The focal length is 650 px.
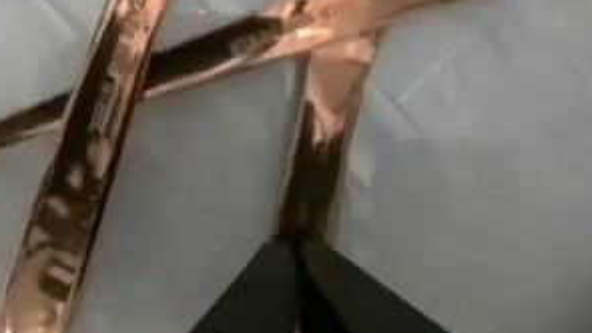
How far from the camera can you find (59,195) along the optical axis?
4.21 inches

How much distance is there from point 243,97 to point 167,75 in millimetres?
15

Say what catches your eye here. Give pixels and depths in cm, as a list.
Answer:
- spoon handle (115, 57): 10.7 cm
- knife (334, 91): 11.7 cm

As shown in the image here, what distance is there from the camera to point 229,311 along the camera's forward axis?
0.077 metres

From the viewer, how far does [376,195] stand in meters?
0.127

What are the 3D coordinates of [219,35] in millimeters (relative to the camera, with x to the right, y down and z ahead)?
(-14, -23, 113)

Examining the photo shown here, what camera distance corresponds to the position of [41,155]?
11.3 centimetres

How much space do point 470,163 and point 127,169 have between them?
6.6 cm

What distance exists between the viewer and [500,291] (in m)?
0.134

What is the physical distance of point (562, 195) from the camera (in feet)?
0.438

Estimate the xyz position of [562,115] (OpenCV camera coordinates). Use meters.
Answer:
(0.051, -0.010, 0.131)

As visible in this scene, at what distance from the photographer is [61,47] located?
0.113m

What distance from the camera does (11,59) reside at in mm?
112

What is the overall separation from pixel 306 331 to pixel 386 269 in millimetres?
41

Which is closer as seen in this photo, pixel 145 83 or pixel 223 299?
pixel 223 299

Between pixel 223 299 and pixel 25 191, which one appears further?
pixel 25 191

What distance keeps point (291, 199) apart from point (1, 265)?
0.055m
